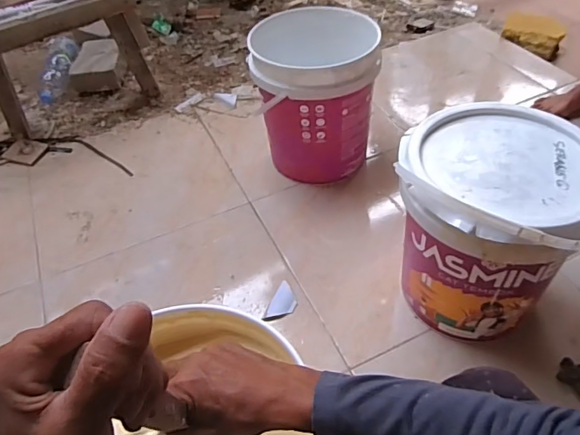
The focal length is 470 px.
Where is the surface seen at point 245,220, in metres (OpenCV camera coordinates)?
(-0.104, 0.008, 1.115)

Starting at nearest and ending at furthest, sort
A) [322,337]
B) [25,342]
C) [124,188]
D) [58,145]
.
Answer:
[25,342] < [322,337] < [124,188] < [58,145]

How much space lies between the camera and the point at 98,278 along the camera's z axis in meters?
1.019

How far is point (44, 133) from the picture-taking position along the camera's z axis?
141.4 centimetres

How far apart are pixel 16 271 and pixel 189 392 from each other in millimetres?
826

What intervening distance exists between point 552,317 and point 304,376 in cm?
66.9

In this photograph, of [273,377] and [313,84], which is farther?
[313,84]

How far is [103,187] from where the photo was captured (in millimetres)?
1220

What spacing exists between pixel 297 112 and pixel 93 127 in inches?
28.27

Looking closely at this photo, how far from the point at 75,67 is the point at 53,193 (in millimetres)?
513

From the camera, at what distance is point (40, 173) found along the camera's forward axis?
128.4 cm

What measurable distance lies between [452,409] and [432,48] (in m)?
1.541

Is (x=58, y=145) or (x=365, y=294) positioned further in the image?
(x=58, y=145)

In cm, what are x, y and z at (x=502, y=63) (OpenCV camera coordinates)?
(72.7, -52.6, 157.7)

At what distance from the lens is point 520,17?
1.550 m

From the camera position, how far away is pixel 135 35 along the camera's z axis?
4.535 feet

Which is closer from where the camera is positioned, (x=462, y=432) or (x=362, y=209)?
(x=462, y=432)

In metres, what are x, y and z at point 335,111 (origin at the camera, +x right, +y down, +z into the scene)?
(0.099, -0.231, 1.017)

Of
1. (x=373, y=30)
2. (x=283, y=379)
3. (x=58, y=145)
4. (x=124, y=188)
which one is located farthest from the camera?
(x=58, y=145)

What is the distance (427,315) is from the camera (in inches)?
34.03

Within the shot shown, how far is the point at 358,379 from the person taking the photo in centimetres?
41.1

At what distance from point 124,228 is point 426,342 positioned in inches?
28.53

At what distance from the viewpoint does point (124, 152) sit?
1318mm
